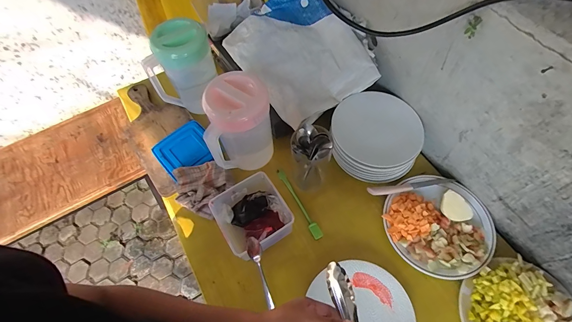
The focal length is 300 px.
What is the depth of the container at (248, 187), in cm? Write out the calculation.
Edge pixels: (222, 234), (281, 196)
Real size parallel to the image plane ≈ 14.9 cm
Size in pixels = sqrt((281 - 222)^2 + (234 - 196)^2) = 70 px
Depth = focal length * real size / size in pixels = 300 * 14.9 / 70 = 63.9 cm
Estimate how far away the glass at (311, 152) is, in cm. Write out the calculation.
Edge pixels: (307, 123), (307, 190)
Real size parallel to the image plane ≈ 14.6 cm
Size in pixels = 190 - 123 = 67 px
Depth = focal length * real size / size in pixels = 300 * 14.6 / 67 = 65.4 cm
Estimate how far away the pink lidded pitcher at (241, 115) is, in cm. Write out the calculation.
Edge pixels: (238, 71), (239, 169)
Real size parallel to the image plane ≈ 21.3 cm
Size in pixels = sqrt((239 - 238)^2 + (169 - 71)^2) = 98 px
Depth = focal length * real size / size in pixels = 300 * 21.3 / 98 = 65.2 cm
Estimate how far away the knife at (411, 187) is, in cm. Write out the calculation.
Edge pixels: (368, 192), (455, 180)
Real size parallel to the image plane ≈ 20.0 cm
Size in pixels = sqrt((455 - 368)^2 + (192 - 180)^2) = 88 px
Depth = focal length * real size / size in pixels = 300 * 20.0 / 88 = 68.2 cm
